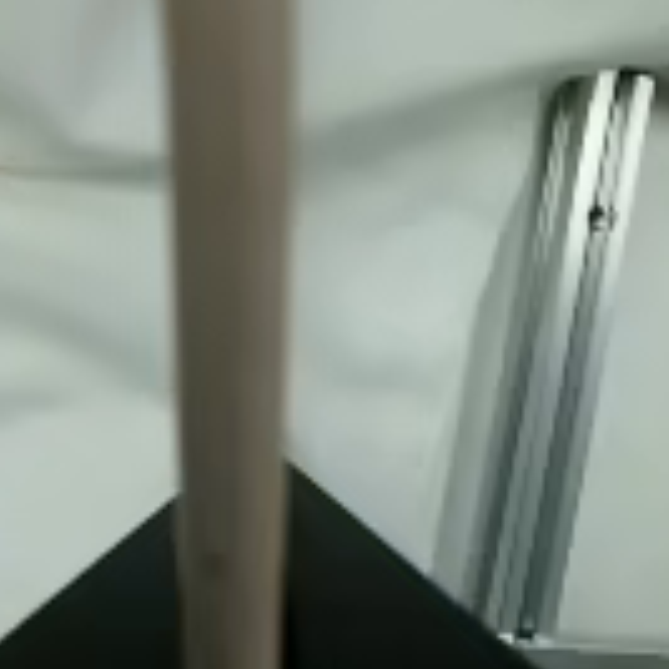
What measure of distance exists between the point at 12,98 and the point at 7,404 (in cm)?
7.1

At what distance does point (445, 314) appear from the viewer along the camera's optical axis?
12.98 inches

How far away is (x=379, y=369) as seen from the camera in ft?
1.060

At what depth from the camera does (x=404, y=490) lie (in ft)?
1.081

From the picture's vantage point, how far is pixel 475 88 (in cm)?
31.4

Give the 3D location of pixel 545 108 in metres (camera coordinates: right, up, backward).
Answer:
(0.058, 0.062, -0.339)

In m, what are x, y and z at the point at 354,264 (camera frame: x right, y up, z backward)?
(0.005, 0.018, -0.316)

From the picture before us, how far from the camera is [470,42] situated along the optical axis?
306 mm

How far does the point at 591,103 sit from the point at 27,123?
15.3 cm

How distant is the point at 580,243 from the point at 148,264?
123 mm

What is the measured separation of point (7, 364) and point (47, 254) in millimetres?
28

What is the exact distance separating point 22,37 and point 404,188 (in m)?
0.107

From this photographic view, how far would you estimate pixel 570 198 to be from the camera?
33.7cm

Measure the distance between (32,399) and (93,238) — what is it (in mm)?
41

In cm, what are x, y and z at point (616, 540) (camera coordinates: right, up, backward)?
(8.2, -6.1, -36.5)

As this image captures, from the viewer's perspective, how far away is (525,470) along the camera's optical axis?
340mm

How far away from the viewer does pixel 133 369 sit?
0.292 m

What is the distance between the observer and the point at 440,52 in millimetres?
306
